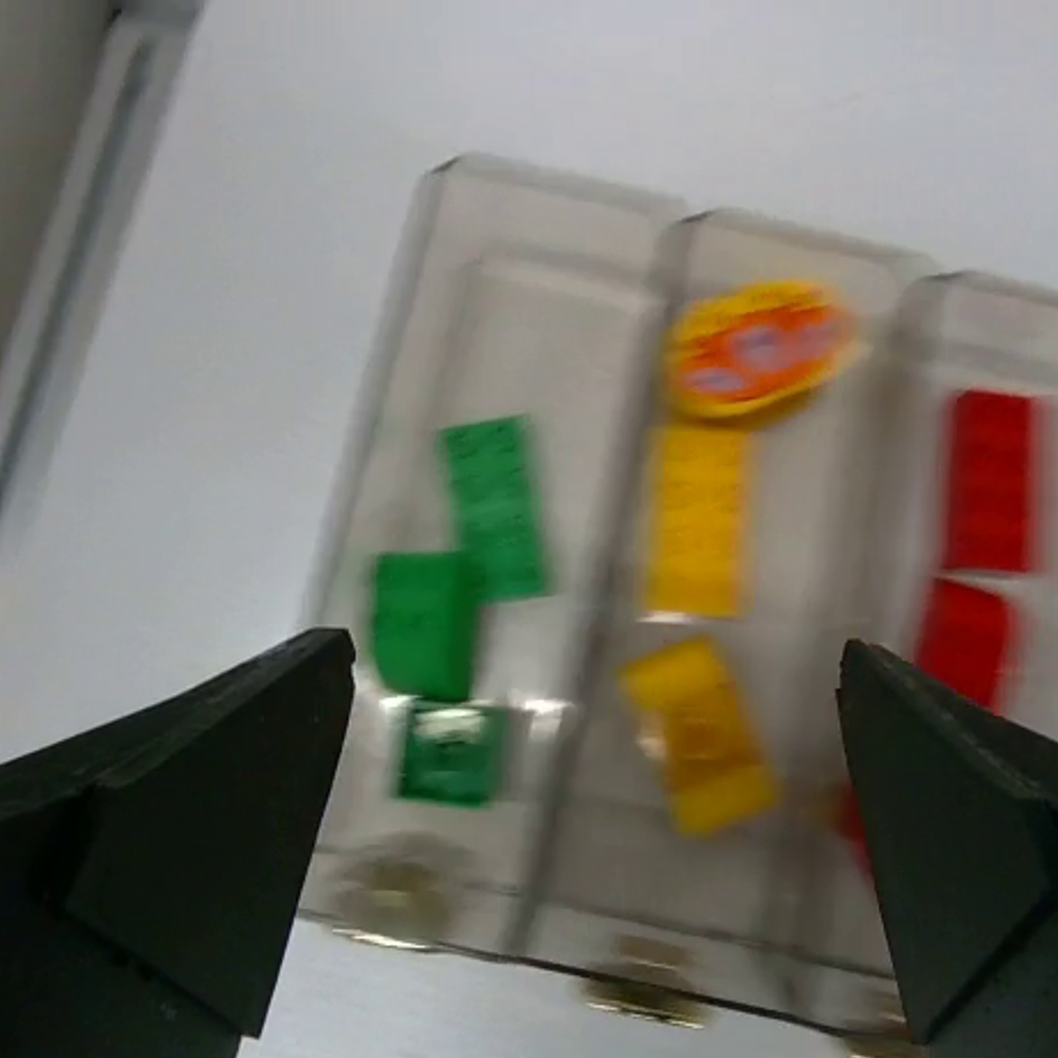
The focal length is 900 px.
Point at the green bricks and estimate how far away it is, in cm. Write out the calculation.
Pixel: (494, 496)
Edges: (483, 420), (513, 599)
Size in pixels = √((513 - 483)² + (599 - 420)²) = 181 px
Real size ≈ 6.4 cm
Distance from the camera = focal length × real size / size in pixels = 900 × 6.4 / 181 = 31.8 cm
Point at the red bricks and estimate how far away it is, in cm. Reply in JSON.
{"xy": [990, 478], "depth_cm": 31.5}
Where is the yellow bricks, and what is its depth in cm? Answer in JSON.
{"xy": [696, 517], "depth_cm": 30.5}
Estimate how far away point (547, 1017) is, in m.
0.301
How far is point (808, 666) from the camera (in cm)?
32.1
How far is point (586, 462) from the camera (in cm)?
33.0
